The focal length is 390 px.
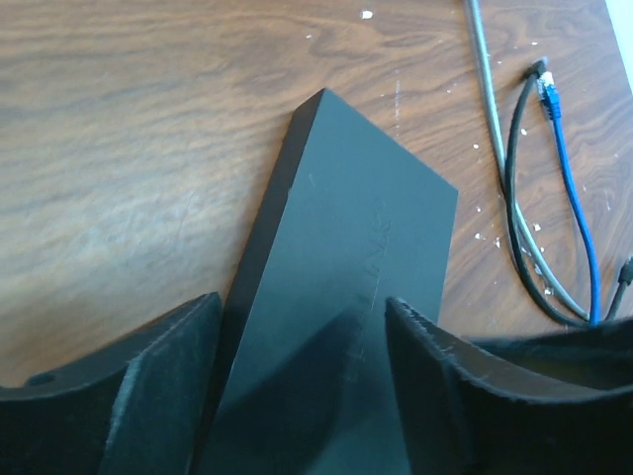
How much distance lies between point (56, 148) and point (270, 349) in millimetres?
100

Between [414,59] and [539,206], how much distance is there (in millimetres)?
172

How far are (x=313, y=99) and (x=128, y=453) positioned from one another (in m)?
0.149

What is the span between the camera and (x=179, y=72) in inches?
6.17

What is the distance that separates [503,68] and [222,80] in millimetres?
263

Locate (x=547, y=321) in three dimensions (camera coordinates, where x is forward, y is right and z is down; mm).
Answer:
(310, 182, 65)

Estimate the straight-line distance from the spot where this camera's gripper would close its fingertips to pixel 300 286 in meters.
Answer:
0.007

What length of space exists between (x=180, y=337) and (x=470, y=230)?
0.213 meters

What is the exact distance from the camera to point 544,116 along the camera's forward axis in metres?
0.360

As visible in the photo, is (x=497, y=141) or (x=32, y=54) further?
(x=497, y=141)

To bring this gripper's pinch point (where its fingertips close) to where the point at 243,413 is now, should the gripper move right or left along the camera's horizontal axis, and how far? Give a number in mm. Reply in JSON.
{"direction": "left", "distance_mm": 18}

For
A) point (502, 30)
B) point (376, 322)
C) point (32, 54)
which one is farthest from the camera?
point (502, 30)

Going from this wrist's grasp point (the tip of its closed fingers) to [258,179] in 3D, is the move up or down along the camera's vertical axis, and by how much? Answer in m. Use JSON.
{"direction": "up", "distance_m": 0.051}

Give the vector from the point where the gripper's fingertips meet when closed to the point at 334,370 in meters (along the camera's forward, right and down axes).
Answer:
(0.004, 0.013, 0.027)

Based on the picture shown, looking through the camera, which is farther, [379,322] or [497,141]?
[497,141]

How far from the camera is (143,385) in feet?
0.273

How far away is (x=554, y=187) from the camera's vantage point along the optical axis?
351 mm

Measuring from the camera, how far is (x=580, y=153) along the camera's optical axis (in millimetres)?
401

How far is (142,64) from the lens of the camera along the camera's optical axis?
148 mm

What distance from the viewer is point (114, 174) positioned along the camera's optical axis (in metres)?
0.137

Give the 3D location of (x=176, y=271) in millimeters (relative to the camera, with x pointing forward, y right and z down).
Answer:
(146, -55, 12)

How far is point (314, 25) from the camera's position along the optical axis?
0.204 m

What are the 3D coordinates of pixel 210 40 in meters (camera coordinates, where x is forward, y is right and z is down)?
(0.167, -0.049, -0.087)

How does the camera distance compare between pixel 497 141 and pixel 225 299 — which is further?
pixel 497 141

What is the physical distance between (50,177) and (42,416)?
10.0 centimetres

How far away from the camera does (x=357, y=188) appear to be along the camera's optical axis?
0.172 meters

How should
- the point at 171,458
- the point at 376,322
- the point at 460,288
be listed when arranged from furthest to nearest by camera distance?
the point at 460,288 > the point at 376,322 > the point at 171,458
